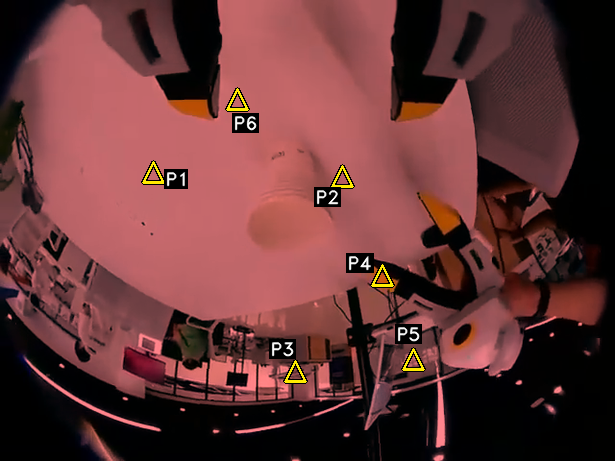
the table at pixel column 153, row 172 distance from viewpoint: 24.8cm.
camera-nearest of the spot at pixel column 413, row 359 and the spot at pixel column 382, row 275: The spot at pixel column 382, row 275.
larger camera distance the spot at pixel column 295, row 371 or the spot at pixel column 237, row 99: The spot at pixel column 295, row 371.
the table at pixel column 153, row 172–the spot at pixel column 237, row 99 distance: 18.5cm.
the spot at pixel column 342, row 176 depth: 27.6cm.
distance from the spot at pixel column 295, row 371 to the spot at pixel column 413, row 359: 317.8cm.
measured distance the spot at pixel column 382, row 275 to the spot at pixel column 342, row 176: 14.3cm.
